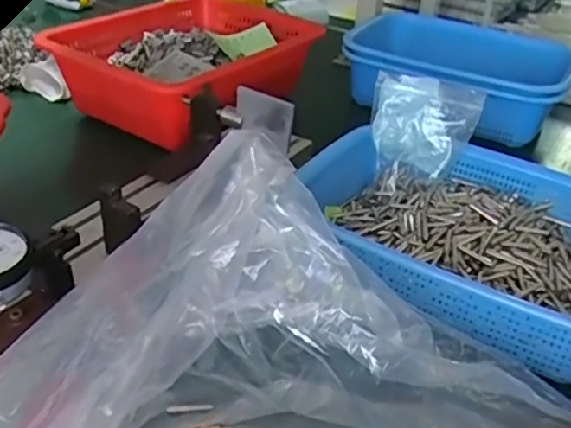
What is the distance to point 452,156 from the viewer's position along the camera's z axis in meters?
0.570

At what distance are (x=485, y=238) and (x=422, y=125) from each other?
0.131 m

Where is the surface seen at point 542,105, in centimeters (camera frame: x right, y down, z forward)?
(29.9, -12.6, 69.5)

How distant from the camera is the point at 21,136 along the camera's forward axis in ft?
2.545

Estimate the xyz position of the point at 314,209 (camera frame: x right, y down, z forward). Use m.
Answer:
(0.017, -0.002, 0.343)

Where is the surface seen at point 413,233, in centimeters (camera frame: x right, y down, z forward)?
(10.8, 1.6, 50.6)

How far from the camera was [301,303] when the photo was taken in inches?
13.05

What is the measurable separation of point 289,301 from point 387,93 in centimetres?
30.1

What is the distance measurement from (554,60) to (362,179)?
0.404 m

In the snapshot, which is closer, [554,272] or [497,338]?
[497,338]

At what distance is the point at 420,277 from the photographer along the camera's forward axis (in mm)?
425

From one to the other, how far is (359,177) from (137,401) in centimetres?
36.0

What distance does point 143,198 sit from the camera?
575 millimetres

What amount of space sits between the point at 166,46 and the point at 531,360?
57.9cm

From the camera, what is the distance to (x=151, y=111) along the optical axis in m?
0.642

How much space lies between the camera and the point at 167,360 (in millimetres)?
304

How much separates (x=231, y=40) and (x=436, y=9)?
2.063ft

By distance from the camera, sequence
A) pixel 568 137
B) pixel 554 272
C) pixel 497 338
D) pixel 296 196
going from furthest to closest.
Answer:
1. pixel 568 137
2. pixel 554 272
3. pixel 497 338
4. pixel 296 196

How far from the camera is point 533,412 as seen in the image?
1.253ft

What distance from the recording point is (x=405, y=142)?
570mm

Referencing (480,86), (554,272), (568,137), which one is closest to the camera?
(554,272)

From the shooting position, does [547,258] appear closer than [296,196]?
No

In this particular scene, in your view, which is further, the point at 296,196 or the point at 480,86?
the point at 480,86
